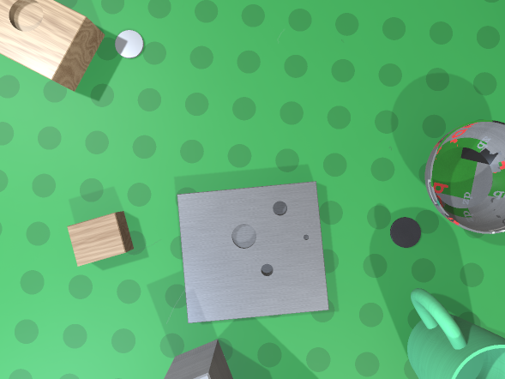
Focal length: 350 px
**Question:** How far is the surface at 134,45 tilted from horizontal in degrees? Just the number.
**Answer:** 0

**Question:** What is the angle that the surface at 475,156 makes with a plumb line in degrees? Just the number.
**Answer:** 89

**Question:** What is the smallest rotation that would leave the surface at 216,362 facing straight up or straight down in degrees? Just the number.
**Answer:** 90

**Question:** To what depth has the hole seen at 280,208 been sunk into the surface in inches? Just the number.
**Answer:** 0.4

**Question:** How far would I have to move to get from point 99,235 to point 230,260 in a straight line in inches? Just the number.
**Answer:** 4.1

